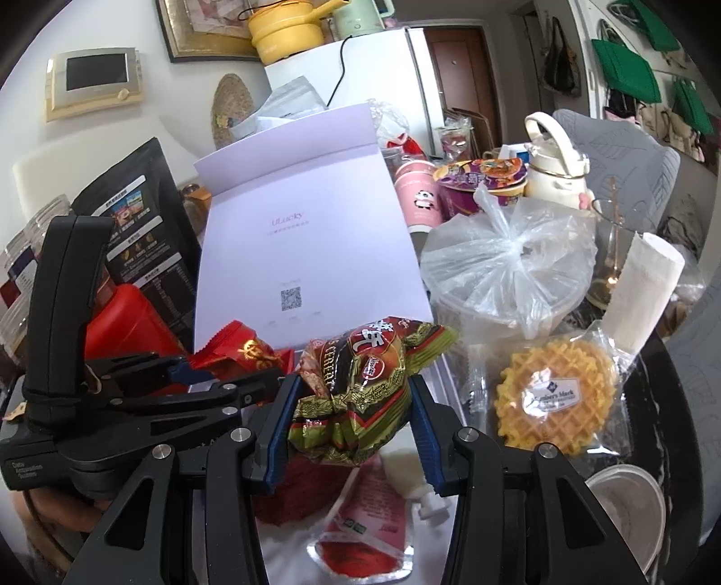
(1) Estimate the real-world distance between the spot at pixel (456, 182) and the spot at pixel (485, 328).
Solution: 21.8 centimeters.
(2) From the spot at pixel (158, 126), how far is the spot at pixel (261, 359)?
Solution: 59.3 centimeters.
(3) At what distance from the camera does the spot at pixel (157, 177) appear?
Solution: 22.1 centimeters.
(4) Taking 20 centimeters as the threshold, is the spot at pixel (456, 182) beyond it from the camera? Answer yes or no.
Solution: Yes.
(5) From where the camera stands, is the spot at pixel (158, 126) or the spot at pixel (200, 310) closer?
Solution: The spot at pixel (200, 310).
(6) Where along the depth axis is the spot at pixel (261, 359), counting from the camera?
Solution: 17.0 centimeters.
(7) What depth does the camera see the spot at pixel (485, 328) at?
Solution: 17.6 centimeters.
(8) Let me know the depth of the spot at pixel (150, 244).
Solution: 24.3 centimeters.
